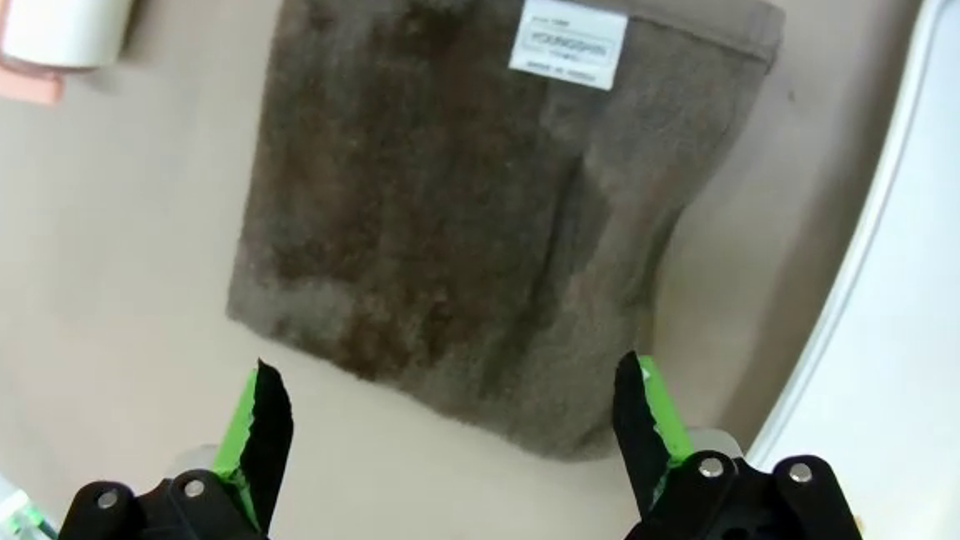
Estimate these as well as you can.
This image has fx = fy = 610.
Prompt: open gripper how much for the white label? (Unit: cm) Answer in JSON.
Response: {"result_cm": 3.2}

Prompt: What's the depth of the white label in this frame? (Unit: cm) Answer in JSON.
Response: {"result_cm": 17.4}

